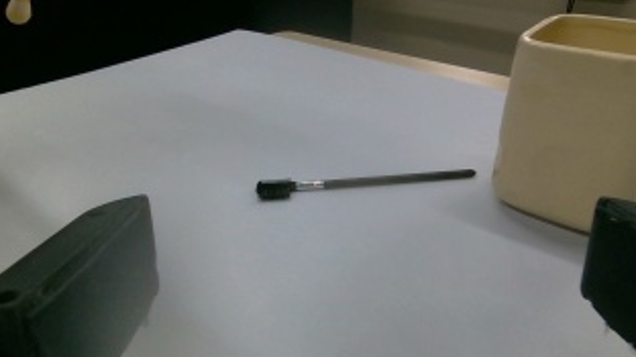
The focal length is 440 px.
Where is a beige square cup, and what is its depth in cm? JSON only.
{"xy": [602, 66], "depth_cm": 21.8}
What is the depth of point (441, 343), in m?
0.210
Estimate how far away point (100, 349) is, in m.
0.067
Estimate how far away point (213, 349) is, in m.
0.213
